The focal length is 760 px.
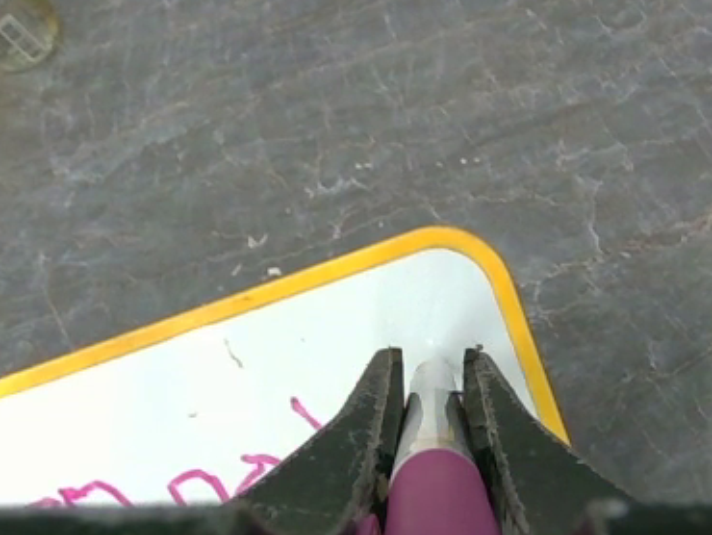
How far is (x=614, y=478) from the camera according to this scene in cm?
30.0

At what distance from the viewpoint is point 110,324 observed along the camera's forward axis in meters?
0.44

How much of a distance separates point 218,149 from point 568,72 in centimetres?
21.2

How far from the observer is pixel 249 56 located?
49.7 centimetres

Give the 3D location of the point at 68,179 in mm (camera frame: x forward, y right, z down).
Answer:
(505, -182, -56)

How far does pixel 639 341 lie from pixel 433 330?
0.15m

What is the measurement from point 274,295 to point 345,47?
29.1 centimetres

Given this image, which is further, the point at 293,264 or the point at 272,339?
the point at 293,264

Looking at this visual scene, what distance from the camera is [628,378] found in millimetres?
316

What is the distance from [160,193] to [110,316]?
0.265 ft

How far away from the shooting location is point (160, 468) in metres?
0.24

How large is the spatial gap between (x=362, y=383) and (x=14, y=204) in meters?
0.45

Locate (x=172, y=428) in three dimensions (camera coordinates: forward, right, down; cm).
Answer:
(23.2, -5.4, 4.8)

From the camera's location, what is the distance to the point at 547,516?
72 mm

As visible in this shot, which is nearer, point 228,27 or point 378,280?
point 378,280

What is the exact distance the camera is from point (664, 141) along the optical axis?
0.36 meters

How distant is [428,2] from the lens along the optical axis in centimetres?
46.2

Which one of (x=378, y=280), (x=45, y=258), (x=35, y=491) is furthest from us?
(x=45, y=258)

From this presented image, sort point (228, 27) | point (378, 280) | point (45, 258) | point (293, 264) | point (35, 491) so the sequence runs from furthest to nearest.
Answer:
point (228, 27) → point (45, 258) → point (293, 264) → point (35, 491) → point (378, 280)

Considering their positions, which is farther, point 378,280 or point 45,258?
point 45,258

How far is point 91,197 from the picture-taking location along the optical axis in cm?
49.0

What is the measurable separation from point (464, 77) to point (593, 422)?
21.1cm

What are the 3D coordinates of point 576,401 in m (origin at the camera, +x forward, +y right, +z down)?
(0.320, 0.096, 0.059)
